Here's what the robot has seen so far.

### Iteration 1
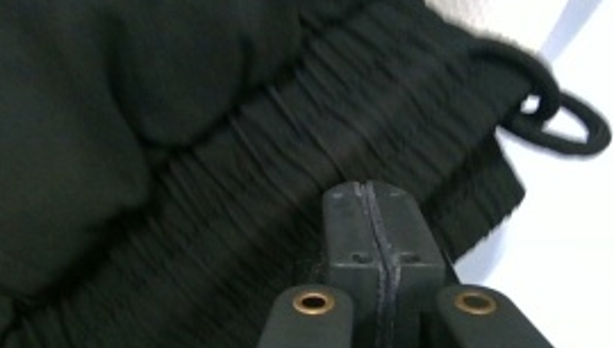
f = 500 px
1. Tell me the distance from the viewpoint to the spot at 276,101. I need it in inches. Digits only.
4.1

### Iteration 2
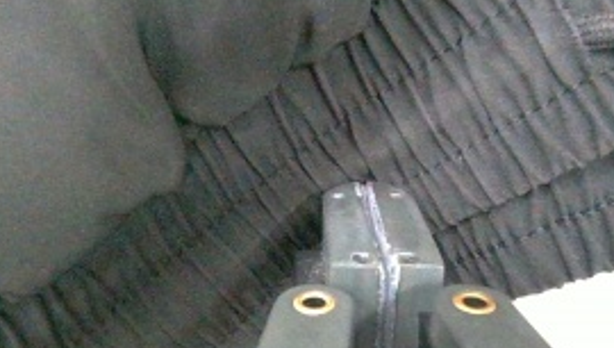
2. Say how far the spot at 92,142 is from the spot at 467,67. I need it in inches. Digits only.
2.8
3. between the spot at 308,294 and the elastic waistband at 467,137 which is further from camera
elastic waistband at 467,137
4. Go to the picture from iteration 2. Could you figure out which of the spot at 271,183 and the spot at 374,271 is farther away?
spot at 271,183
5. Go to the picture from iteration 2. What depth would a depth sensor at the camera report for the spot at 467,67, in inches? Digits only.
3.6
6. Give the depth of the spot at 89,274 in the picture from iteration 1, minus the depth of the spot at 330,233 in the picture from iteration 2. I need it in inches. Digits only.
0.8
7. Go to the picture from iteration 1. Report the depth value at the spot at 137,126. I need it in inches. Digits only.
3.9
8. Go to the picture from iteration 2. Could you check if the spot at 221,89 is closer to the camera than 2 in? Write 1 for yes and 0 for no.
0
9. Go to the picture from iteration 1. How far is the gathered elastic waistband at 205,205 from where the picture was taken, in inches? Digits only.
4.0
